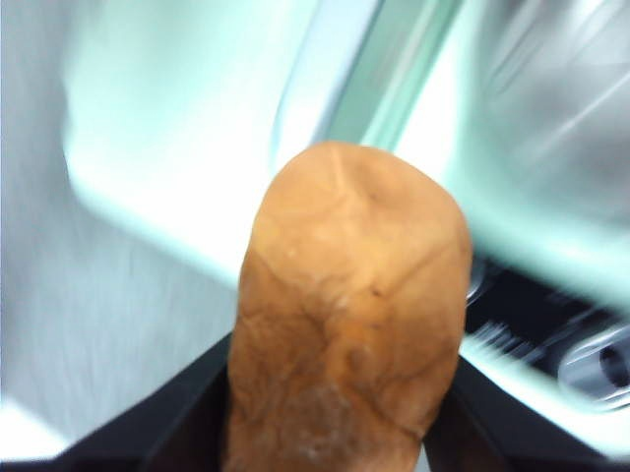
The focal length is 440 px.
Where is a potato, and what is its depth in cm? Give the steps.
Location: (352, 287)
Edge pixels: (240, 300), (462, 331)
Span in the image = √((462 - 240)² + (331 - 300)²) = 224 px
True span ≈ 4.6 cm
Depth = focal length × true span / span in the image = 440 × 4.6 / 224 = 9.0 cm
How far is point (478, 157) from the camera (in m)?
0.218
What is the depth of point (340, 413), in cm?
7.9
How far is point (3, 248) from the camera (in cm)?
36.7
